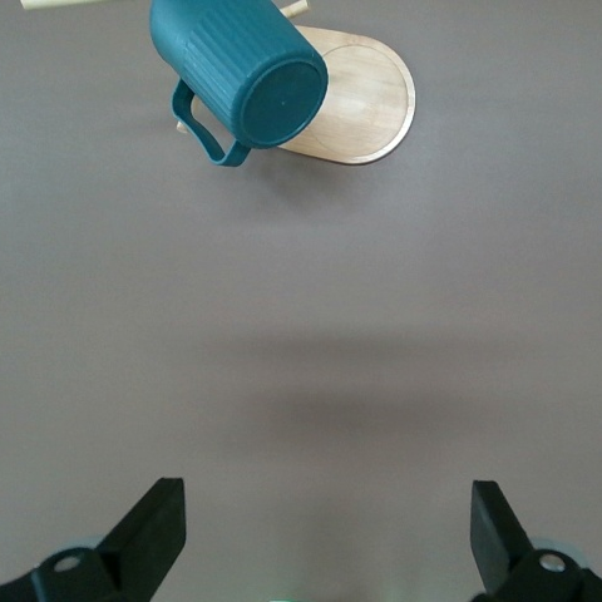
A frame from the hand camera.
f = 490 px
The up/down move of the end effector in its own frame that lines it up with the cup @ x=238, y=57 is 198 mm up.
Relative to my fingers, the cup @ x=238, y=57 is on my left.
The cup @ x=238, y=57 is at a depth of 286 mm.
